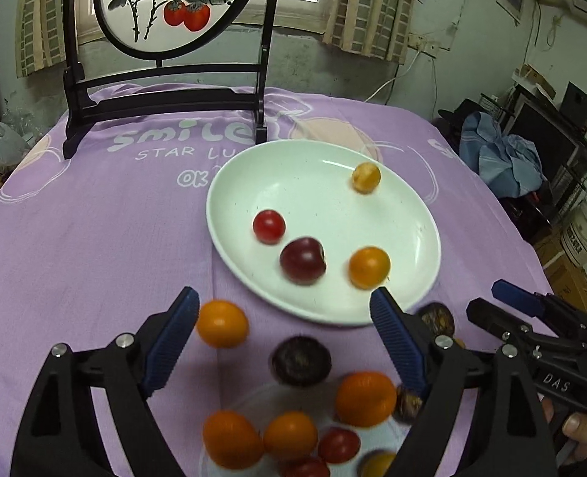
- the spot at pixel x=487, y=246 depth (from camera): 0.30 m.
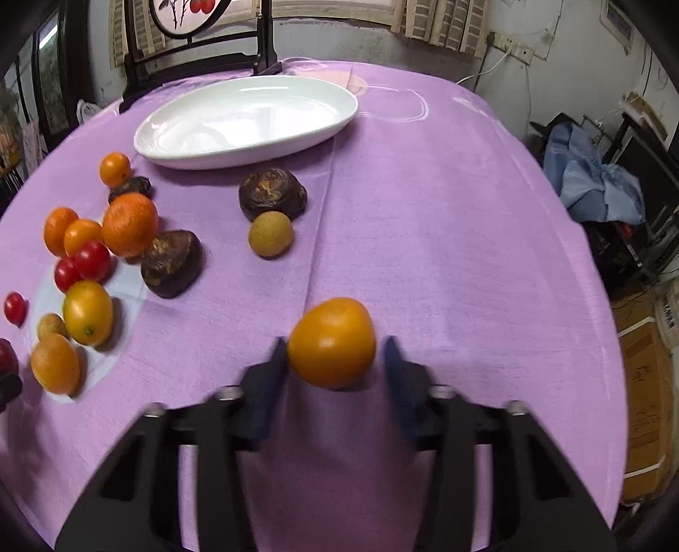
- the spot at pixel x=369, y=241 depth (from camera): 0.16 m.
